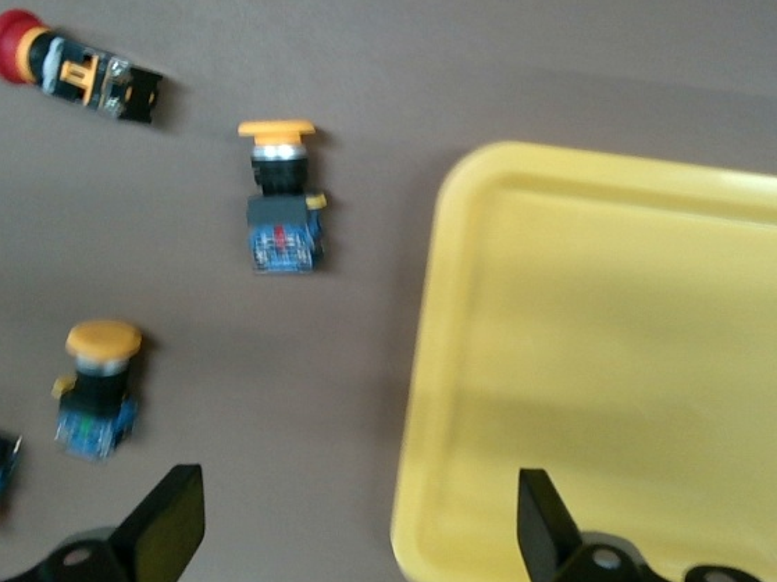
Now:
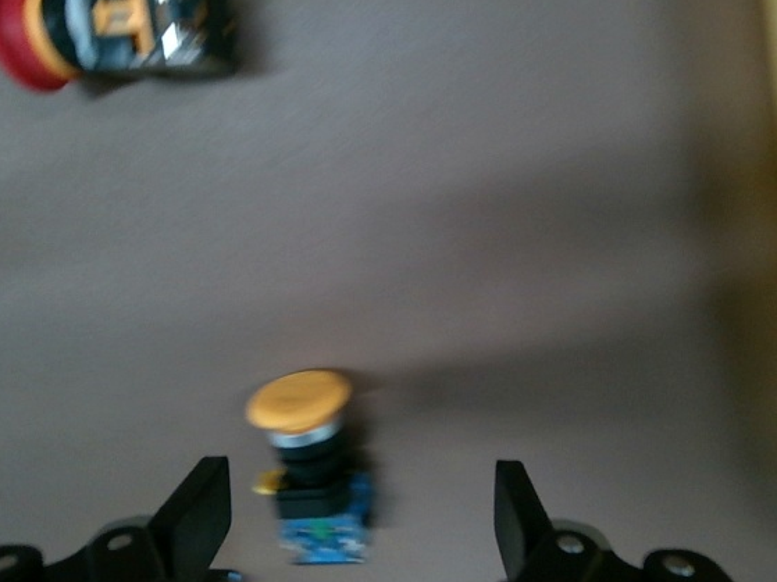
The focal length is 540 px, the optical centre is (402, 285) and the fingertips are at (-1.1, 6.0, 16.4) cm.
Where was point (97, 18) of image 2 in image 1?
[63, 70]
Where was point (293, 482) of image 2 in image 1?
[79, 387]
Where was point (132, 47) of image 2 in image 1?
[78, 95]
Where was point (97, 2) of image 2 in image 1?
[66, 62]
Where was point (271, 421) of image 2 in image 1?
[77, 345]
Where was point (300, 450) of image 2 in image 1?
[89, 370]
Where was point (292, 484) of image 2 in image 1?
[78, 388]
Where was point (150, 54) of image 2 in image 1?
[88, 103]
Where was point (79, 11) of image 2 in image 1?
[53, 62]
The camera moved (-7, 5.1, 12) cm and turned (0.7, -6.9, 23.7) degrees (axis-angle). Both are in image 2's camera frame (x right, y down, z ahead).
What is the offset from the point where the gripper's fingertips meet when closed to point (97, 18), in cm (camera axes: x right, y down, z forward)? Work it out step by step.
In image 1: (63, 70)
Lens distortion: small
Without the rotation = (63, 70) rotated by (-0.7, 6.9, -23.7) degrees = (96, 222)
Parallax in y = 222 - 18 = 204 px
Pixels from centre = 222 - 285 = -63 px
Depth = (focal length * move down - pixels from centre * move ahead) / parallax = (540 * 5.1 - (-63) * 12) / 204 = (2754 - (-756)) / 204 = 3510 / 204 = 17.2 cm
Right of the camera = (x - centre x) * depth / focal length = (97 - 402) * 17.2 / 540 = -9.7 cm
Down from the camera = (y - centre y) * depth / focal length = (18 - 285) * 17.2 / 540 = -8.5 cm
From the fingertips = (right, down, depth) - fingertips = (-9.7, -8.5, 17.2) - (-1.1, 6.0, 16.4) = (-8.6, -14.5, 0.8) cm
Between the fingers? no
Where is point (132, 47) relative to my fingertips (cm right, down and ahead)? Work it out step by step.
In image 1: (78, 95)
Lens distortion: small
Without the rotation = (78, 95) rotated by (-0.7, 6.9, -23.7) degrees = (117, 238)
Parallax in y = 238 - 47 = 191 px
Pixels from centre = 238 - 285 = -47 px
Depth = (focal length * move down - pixels from centre * move ahead) / parallax = (540 * 5.1 - (-47) * 12) / 191 = (2754 - (-564)) / 191 = 3318 / 191 = 17.4 cm
Right of the camera: about -8.9 cm
Down from the camera: about -7.7 cm
From the fingertips = (right, down, depth) - fingertips = (-8.9, -7.7, 17.4) - (-1.1, 6.0, 16.4) = (-7.8, -13.7, 1.0) cm
Between the fingers? no
